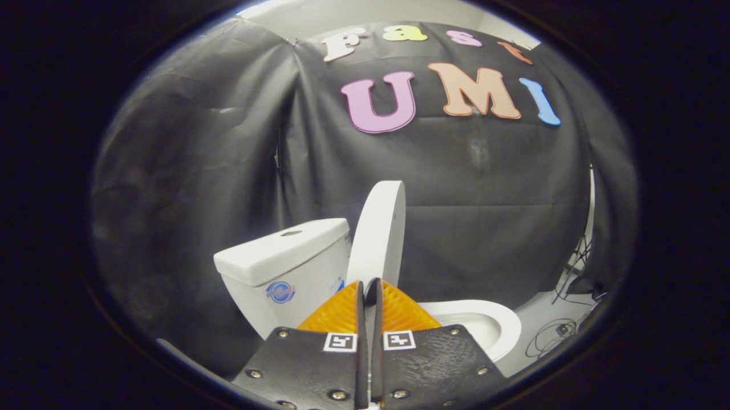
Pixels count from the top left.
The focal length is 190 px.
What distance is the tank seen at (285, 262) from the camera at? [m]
0.218 m
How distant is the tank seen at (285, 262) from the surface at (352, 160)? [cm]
55.0 cm
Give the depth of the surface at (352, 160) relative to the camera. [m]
0.677 m
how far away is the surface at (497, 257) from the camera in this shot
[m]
0.568 m
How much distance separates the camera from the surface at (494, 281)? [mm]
582 mm
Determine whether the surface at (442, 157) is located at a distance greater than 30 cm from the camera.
yes
